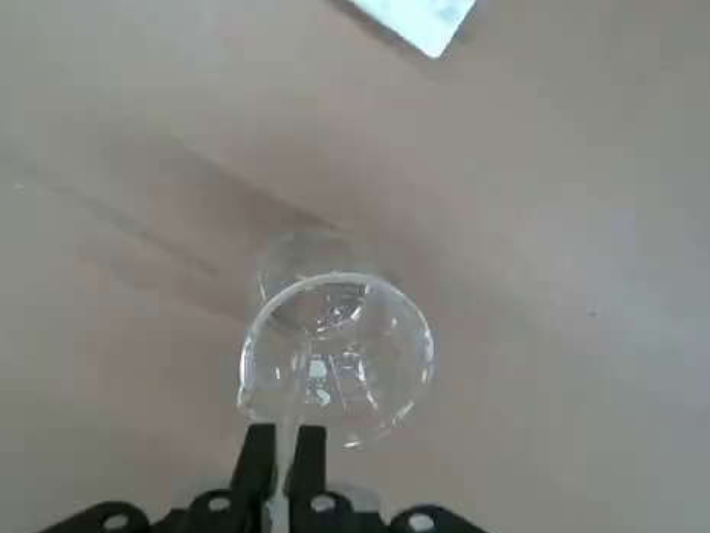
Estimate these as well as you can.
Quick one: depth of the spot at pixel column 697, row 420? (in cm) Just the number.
40.2
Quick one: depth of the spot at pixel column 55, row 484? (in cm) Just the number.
33.4
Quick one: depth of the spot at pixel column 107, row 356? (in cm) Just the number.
31.7
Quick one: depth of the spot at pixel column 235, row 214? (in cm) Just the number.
30.7
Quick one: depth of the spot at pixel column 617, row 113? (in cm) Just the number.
32.8
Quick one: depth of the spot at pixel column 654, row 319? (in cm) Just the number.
37.2
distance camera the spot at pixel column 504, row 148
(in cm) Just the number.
32.3
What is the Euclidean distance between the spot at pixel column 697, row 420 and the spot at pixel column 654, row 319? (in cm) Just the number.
8.6
